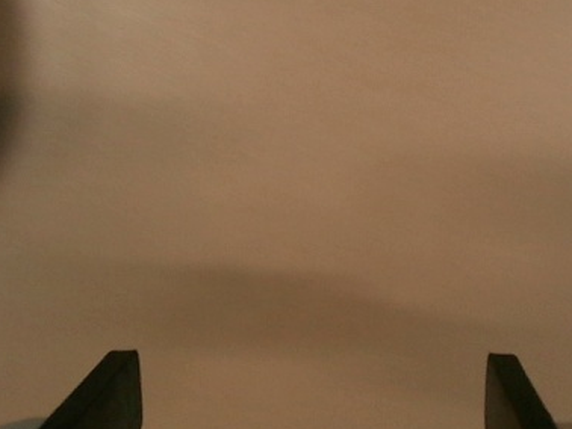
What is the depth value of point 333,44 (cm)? 22 cm
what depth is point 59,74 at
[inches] 10 in
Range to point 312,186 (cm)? 24 cm
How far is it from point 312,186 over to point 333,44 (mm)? 57 mm
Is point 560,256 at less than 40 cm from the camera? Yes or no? yes
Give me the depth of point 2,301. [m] 0.27 m
